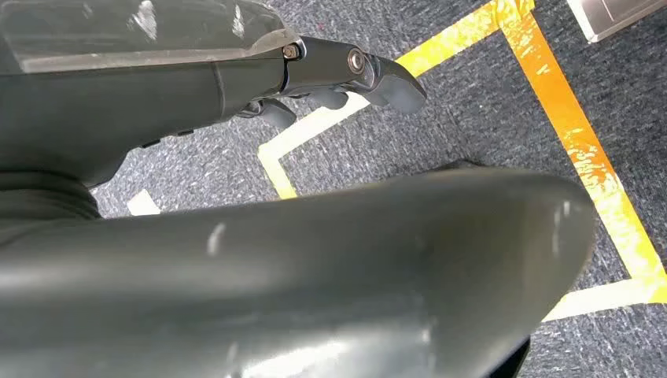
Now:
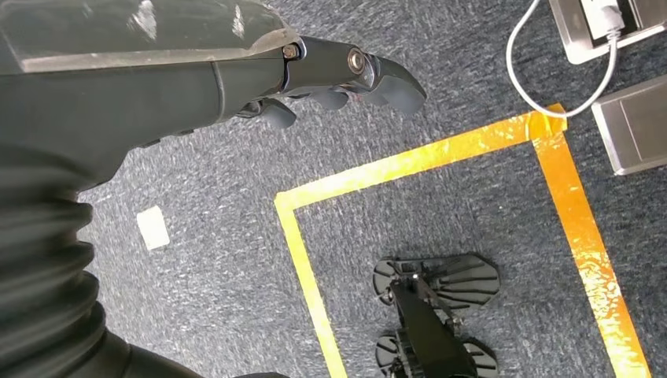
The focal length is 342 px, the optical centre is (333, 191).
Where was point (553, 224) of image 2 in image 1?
[535, 110]
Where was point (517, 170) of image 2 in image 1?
[491, 63]
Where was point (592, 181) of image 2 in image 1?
[567, 56]
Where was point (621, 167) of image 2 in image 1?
[594, 33]
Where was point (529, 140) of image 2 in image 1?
[499, 29]
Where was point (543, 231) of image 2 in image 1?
[526, 120]
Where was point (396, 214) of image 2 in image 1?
[379, 139]
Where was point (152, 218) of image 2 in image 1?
[142, 202]
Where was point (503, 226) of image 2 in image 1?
[486, 125]
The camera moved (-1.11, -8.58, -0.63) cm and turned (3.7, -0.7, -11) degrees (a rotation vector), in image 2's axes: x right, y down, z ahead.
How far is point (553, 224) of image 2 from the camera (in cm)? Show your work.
Match in image 1: (535, 110)
Lens distortion: small
Corrected for the turn = (535, 110) rotated by (-3.7, 0.7, 11) degrees = (548, 172)
Disparity in y = 172 - 224 = -52 px
Pixels from centre = 172 - 191 = -19 px
Depth = (focal length * move down - pixels from centre * move ahead) / disparity = (342 * (-8.58) - (-19) * (-0.63)) / (-52) = (-2934.36 - 11.97) / (-52) = -2946.33 / (-52) = 56.7 cm
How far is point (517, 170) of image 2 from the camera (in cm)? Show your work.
Match in image 1: (491, 63)
Lens distortion: small
Corrected for the turn = (491, 63) rotated by (-3.7, 0.7, 11) degrees = (512, 119)
Disparity in y = 119 - 170 = -51 px
Pixels from centre = 119 - 191 = -72 px
Depth = (focal length * move down - pixels from centre * move ahead) / disparity = (342 * (-8.58) - (-72) * (-0.63)) / (-51) = (-2934.36 - 45.36) / (-51) = -2979.72 / (-51) = 58.4 cm
